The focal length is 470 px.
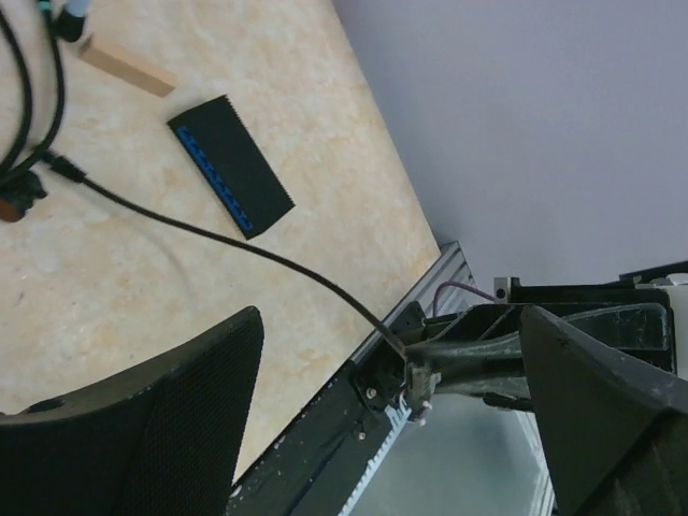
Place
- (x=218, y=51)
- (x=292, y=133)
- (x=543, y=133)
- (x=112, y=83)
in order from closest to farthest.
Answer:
(x=112, y=83)
(x=218, y=51)
(x=292, y=133)
(x=543, y=133)

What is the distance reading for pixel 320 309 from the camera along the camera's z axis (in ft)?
1.882

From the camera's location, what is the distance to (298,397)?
51.8cm

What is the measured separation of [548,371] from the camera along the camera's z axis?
0.381 ft

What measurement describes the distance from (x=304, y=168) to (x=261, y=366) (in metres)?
0.260

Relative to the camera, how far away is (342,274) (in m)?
0.618

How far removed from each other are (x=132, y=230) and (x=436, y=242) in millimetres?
602

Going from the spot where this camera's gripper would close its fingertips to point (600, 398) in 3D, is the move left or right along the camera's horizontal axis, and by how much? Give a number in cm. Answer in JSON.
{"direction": "right", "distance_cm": 3.5}

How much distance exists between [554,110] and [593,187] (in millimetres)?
140

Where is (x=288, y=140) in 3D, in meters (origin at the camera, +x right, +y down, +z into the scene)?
(-0.069, -0.150, 0.601)

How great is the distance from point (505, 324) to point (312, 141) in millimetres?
455

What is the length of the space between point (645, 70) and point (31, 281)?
75.5cm

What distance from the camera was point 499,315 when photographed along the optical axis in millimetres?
254

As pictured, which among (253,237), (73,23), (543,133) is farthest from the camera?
(543,133)

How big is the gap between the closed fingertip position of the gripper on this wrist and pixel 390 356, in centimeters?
50.0

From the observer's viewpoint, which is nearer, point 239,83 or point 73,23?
point 73,23

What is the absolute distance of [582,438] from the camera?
0.096m

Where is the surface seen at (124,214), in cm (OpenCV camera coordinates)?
(-19.0, -3.8, 42.4)

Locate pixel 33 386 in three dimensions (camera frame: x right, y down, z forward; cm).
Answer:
(-21.7, 9.0, 34.7)

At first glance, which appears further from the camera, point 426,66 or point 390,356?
point 426,66

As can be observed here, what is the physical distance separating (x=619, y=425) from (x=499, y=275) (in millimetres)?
826

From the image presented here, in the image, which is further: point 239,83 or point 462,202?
point 462,202

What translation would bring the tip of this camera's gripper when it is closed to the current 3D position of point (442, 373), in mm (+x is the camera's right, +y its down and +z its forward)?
(30, 34, 63)

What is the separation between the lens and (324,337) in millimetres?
567

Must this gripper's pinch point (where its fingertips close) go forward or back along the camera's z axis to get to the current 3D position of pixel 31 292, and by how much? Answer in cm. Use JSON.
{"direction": "forward", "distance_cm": 21.1}

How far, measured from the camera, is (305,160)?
61.6 centimetres

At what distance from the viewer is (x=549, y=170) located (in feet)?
2.426
